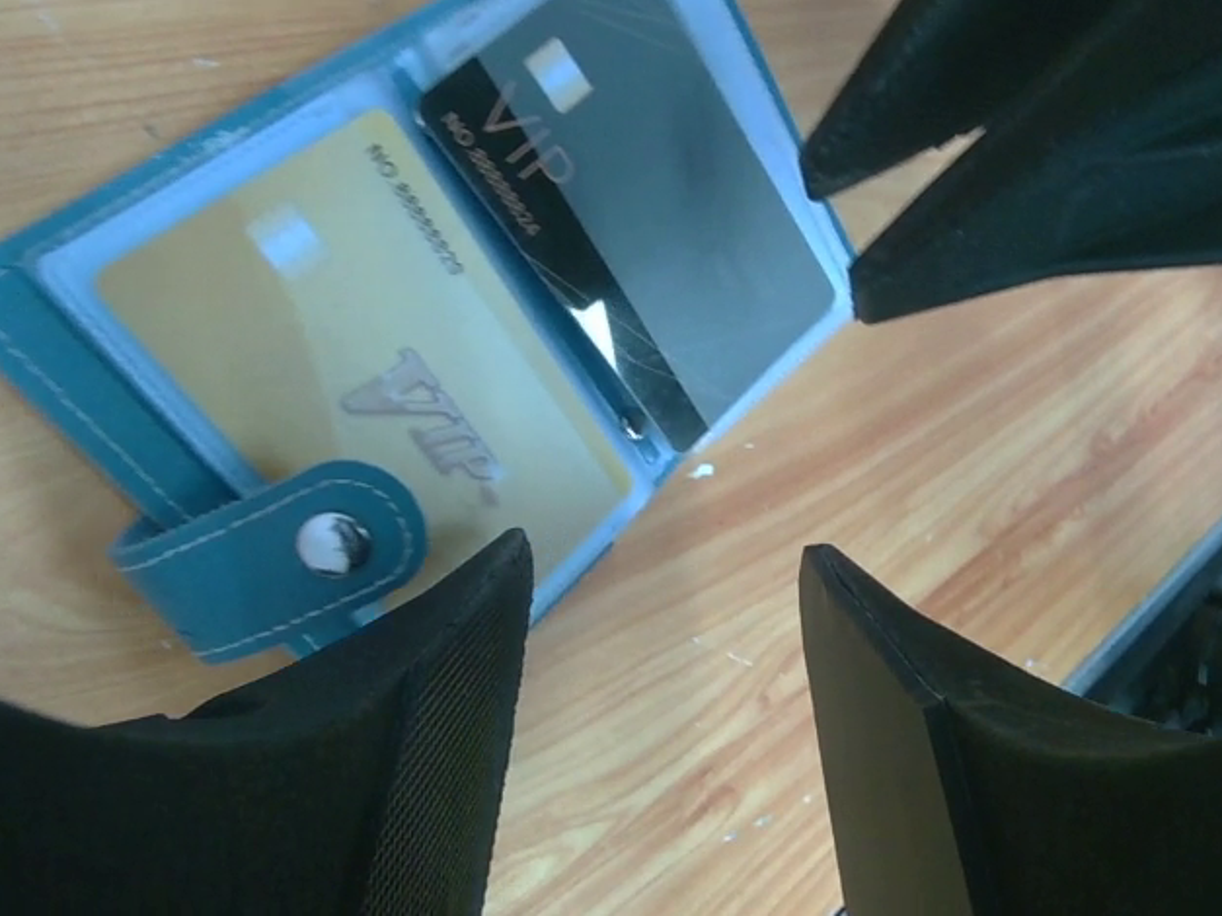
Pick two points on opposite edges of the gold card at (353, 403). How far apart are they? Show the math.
Physical size ~ 5.4 cm
Endpoints: (256, 469), (513, 296)
Apparent size = sqrt((513 - 256)**2 + (469 - 296)**2) = 310 px
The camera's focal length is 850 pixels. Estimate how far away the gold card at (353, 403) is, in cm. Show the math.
Depth = focal length * physical size / apparent size = 850 * 5.4 / 310 = 14.8 cm
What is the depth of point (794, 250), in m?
0.186
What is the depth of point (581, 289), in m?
0.163
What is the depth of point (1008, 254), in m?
0.112
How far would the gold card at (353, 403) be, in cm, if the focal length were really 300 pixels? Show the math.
Depth = focal length * physical size / apparent size = 300 * 5.4 / 310 = 5.2 cm
